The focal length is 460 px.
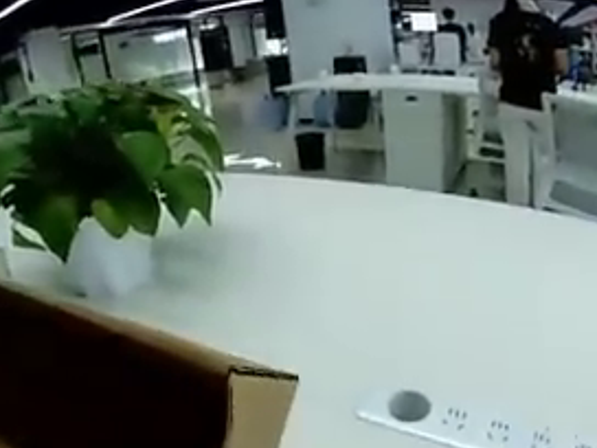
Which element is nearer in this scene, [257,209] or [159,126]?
[159,126]

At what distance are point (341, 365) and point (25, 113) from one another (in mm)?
454

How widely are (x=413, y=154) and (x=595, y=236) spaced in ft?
7.869

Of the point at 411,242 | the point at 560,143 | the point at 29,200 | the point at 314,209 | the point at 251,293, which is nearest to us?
the point at 29,200

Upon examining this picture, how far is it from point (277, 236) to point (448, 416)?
44.8cm

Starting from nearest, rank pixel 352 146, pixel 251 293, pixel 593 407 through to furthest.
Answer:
pixel 593 407 < pixel 251 293 < pixel 352 146

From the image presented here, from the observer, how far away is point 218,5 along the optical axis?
18.507 ft

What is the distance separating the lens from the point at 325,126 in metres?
4.559

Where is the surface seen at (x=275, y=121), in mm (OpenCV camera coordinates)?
(-211, -1049, 4698)

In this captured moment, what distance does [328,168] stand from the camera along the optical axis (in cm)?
405.0

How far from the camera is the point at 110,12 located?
5.411 m

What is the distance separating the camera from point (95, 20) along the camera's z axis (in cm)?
538.7

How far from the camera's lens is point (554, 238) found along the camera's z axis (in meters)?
0.705

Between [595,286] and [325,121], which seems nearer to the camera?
[595,286]

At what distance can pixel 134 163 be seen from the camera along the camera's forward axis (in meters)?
0.520

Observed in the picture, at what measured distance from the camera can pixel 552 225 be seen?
2.472ft

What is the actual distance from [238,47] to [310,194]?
5411mm

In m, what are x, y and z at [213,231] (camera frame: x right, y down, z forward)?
(-0.147, 0.013, 0.802)

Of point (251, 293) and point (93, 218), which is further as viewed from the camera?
point (251, 293)

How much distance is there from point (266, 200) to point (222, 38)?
5450 mm

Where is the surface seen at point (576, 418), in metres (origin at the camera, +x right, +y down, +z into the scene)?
(0.268, 0.163, 0.351)

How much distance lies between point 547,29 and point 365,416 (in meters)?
2.530

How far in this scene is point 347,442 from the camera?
0.356 metres
